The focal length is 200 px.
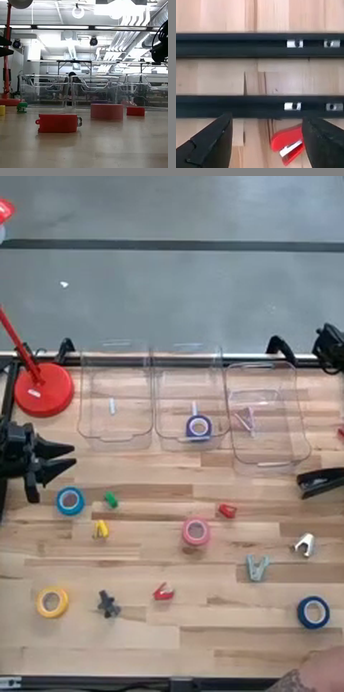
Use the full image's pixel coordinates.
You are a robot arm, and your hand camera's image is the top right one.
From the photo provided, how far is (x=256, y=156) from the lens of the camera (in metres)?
0.19

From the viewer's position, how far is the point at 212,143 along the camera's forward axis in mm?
69

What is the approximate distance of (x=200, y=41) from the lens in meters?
0.18

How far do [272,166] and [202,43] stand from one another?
0.422ft

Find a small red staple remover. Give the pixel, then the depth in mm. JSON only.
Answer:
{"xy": [287, 144], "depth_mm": 175}

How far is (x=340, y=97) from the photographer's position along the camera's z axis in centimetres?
17.6

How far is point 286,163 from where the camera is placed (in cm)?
17.4

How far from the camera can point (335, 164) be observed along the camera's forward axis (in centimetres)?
7.3

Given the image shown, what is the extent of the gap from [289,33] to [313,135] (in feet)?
0.37

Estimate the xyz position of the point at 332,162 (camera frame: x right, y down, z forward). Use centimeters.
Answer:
(2.7, 2.9, 7.5)

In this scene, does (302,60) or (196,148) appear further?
(302,60)

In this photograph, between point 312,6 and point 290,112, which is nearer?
point 290,112

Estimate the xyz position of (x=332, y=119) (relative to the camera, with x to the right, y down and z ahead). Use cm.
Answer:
(6.7, 3.4, 19.3)

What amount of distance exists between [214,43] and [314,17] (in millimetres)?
99

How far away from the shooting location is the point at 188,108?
172mm

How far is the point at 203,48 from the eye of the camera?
6.97 inches

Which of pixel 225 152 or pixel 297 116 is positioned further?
pixel 297 116

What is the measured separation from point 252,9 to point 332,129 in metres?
0.15
